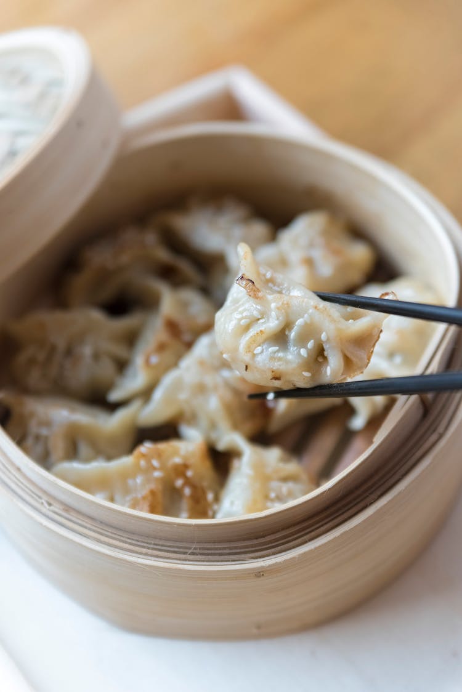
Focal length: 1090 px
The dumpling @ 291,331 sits 408 millimeters from the camera.
